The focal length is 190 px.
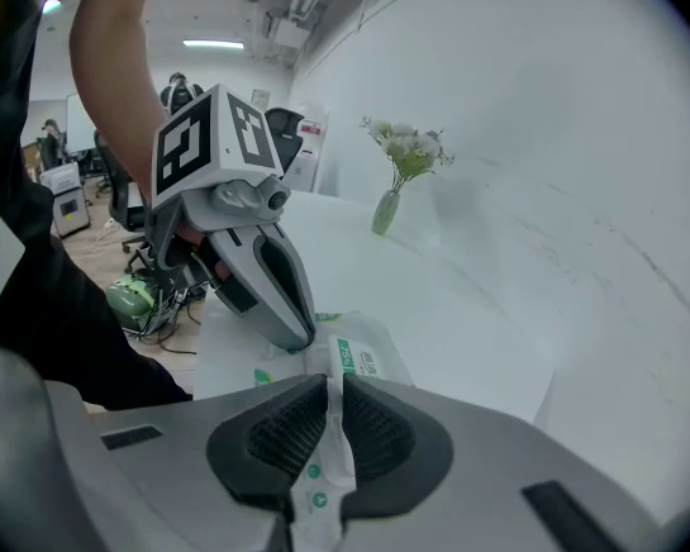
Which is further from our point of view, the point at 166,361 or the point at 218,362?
the point at 166,361

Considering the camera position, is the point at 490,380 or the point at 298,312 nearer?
the point at 298,312

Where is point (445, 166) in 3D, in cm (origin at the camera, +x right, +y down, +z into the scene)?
(35.3, -38.1, 58.3)

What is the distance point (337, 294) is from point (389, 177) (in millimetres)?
781

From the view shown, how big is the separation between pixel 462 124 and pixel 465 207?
29.6cm

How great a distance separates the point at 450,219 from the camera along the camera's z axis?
58.5 cm

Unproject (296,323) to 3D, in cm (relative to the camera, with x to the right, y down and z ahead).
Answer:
(-3.6, 3.6, 13.9)

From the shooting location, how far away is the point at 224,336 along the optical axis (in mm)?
179

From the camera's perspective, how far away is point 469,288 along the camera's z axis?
0.48 metres

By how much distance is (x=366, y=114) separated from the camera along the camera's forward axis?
1.00 meters

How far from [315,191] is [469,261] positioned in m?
1.61

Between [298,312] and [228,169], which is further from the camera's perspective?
[298,312]

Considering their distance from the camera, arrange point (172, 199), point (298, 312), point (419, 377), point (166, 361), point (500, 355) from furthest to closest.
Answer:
point (166, 361) → point (500, 355) → point (419, 377) → point (298, 312) → point (172, 199)

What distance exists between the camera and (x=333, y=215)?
637mm

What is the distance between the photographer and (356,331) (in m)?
0.18

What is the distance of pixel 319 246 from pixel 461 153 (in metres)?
0.56

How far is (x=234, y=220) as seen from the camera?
0.405ft

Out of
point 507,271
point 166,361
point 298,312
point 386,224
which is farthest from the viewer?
point 166,361

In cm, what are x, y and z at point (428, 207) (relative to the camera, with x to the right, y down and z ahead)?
(31.0, -25.4, 66.2)

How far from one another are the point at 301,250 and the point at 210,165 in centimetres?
30.6

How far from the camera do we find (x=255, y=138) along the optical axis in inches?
4.82

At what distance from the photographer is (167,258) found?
11.0cm

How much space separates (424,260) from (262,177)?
50.5cm
